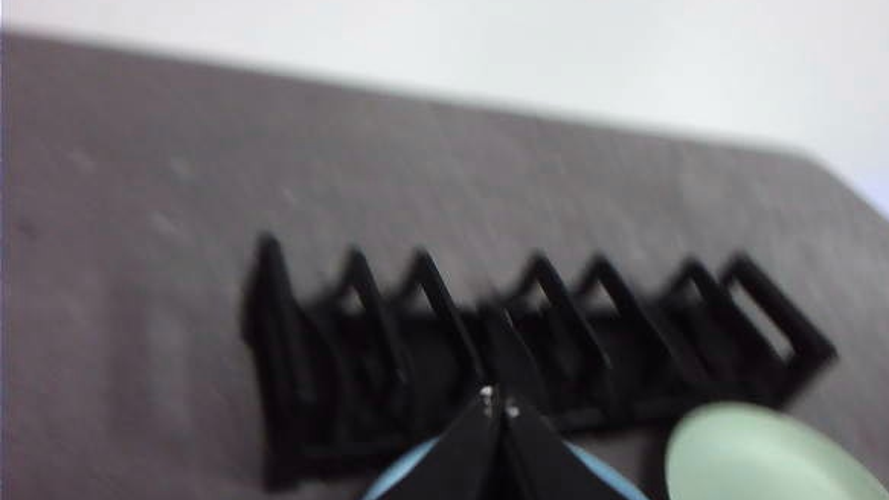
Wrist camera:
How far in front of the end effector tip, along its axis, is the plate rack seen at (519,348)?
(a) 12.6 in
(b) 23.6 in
a
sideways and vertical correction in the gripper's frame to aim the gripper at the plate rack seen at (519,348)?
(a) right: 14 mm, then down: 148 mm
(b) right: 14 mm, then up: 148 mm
a
